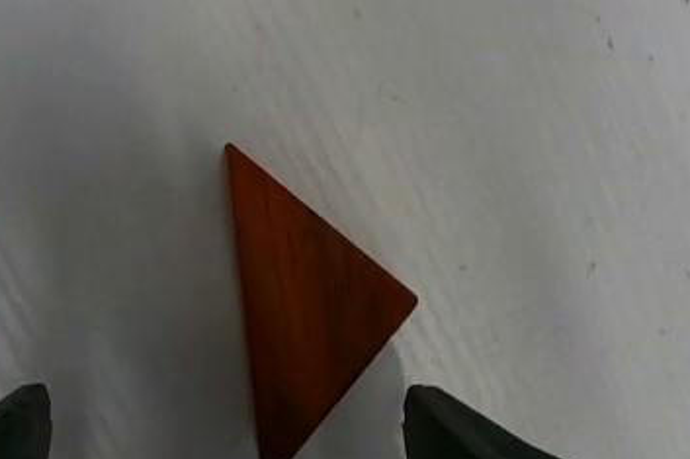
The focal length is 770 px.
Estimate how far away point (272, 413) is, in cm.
15.9
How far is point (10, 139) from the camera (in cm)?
15.2
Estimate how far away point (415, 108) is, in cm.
15.5
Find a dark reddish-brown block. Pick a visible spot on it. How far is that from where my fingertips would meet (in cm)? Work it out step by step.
Where the fingertips would meet: at (233, 384), depth ≈ 14.9 cm
Dark reddish-brown block: at (323, 307), depth ≈ 15.7 cm
Forward = object depth - fingertip depth = 15.7 - 14.9 = 0.8 cm
Right of the fingertips ≈ 1.8 cm
Down from the fingertips ≈ -1.5 cm
Total distance = √(forward² + right² + down²) = √(0.8² + 1.8² + (-1.5)²) = 2.5 cm
